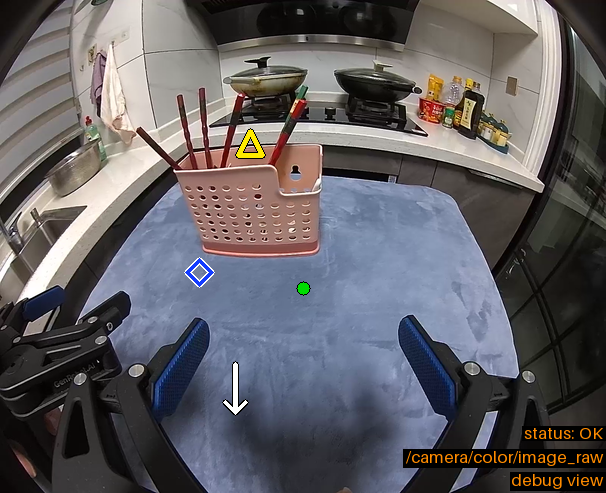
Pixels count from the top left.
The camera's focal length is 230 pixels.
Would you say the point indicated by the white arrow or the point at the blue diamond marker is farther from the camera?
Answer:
Between the point indicated by the white arrow and the point at the blue diamond marker, the greater distance from the camera belongs to the point at the blue diamond marker.
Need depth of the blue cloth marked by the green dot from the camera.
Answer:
Relative to the camera, the blue cloth marked by the green dot sits at a depth of 12.0in.
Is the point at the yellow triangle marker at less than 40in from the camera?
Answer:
Yes.
